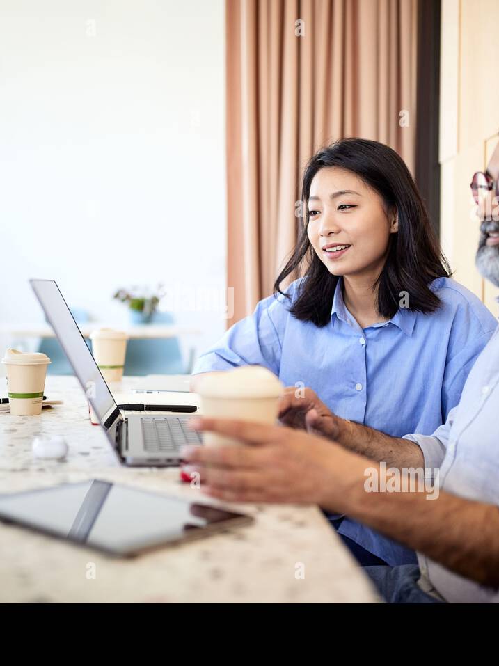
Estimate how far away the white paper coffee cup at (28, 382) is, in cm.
126.4
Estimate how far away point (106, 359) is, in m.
1.798
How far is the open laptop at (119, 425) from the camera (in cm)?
103.2
